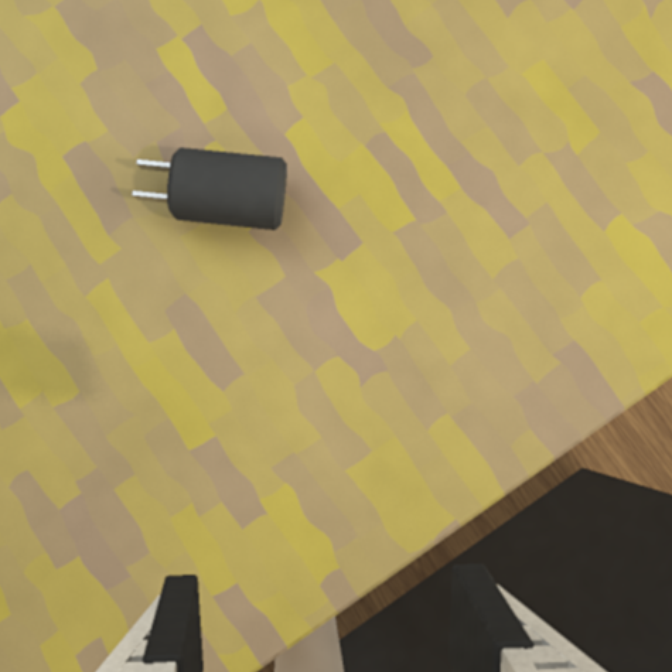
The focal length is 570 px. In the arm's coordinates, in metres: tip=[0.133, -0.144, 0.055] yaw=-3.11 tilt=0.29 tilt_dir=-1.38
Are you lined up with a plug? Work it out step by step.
Plug: pixel (222, 187)
Spot straight below the gripper: (309, 484)
Error right in the image ≈ -0.029 m
Error up in the image ≈ 0.115 m
Image right, in the arm's axes = (cos(yaw), sin(yaw)) = (cos(-3.11), sin(-3.11)) = (-1.000, -0.032)
Image up, in the arm's axes = (-sin(yaw), cos(yaw)) = (0.032, -1.000)
Move = error right × image right + error up × image up = -0.029 × (-1.000, -0.032) + 0.115 × (0.032, -1.000) = (0.033, -0.114) m
Goal = tip + move = (0.133, -0.144) + (0.033, -0.114) = (0.166, -0.258) m
Length of the move = √(0.033² + (-0.114)²) = 0.119 m
Lined up (within 0.02 m)? 0.119 ≥ 0.02, so no
